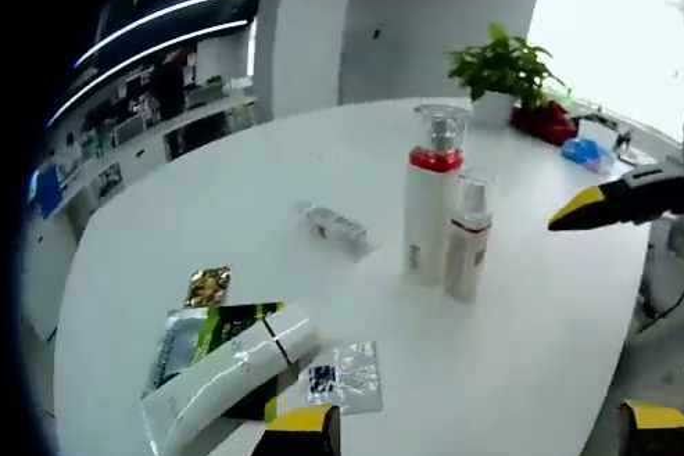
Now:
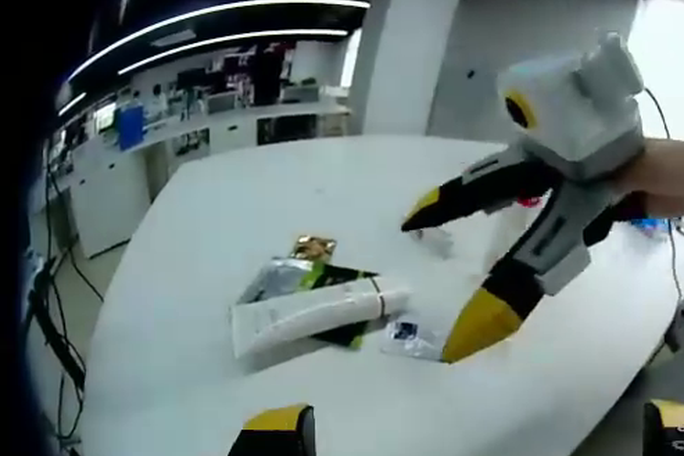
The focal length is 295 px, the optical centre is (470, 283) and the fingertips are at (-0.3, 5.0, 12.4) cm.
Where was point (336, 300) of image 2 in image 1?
[228, 366]
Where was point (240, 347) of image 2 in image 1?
[159, 453]
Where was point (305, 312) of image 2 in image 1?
[202, 392]
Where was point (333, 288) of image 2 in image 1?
[226, 347]
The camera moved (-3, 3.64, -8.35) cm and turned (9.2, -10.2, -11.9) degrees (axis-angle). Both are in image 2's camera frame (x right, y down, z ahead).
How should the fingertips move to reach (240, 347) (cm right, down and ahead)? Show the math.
In image 1: (159, 453)
Lens distortion: too large to triangulate
Estimated depth ≈ 19.5 cm
Right of the camera ≈ -20.1 cm
Down from the camera ≈ 5.6 cm
Offset = (right, down, depth) - fingertips = (-20.1, 5.6, 19.5) - (-0.3, 5.0, 12.4) = (-19.8, 0.6, 7.1) cm
Between the fingers? no
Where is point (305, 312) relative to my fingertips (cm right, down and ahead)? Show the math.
In image 1: (202, 392)
Lens distortion: too large to triangulate
Estimated depth ≈ 23.8 cm
Right of the camera ≈ -15.0 cm
Down from the camera ≈ 2.7 cm
Offset = (right, down, depth) - fingertips = (-15.0, 2.7, 23.8) - (-0.3, 5.0, 12.4) = (-14.7, -2.3, 11.4) cm
Between the fingers? no
